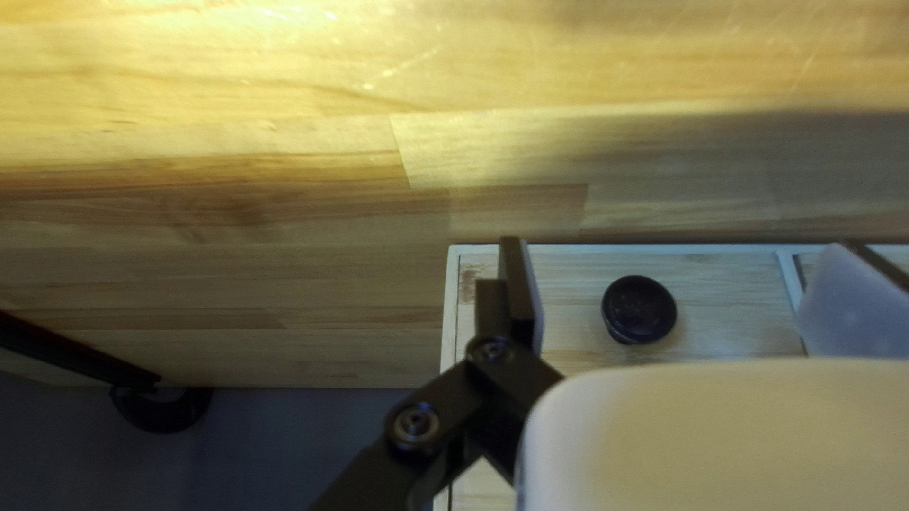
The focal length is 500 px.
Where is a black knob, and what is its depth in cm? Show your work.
Location: (639, 304)
Edge pixels: (603, 318), (674, 300)
Span in the image = sqrt((674 - 603)^2 + (318 - 300)^2) = 73 px
Physical span ≈ 3.1 cm
Distance = focal length * physical span / span in the image = 500 * 3.1 / 73 = 21.2 cm
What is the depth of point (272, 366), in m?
0.502
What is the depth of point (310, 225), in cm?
25.3
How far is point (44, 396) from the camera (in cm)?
62.4
